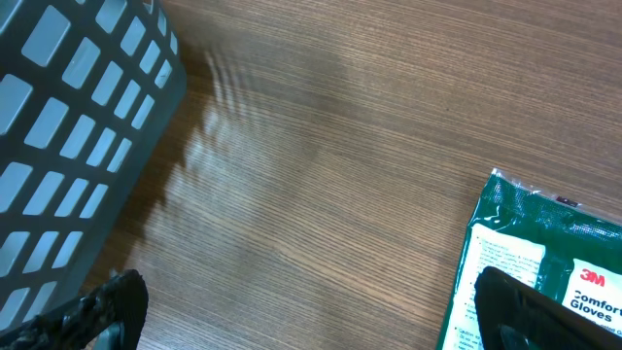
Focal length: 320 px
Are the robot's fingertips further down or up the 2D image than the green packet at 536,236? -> In the 2D image, the robot's fingertips appear further down.
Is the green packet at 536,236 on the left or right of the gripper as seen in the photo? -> It's right for the green packet at 536,236.
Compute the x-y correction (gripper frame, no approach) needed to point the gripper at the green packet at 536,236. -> You'd move 16.9 cm right and 7.2 cm down.
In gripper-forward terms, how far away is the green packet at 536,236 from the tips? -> 12.1 cm forward.
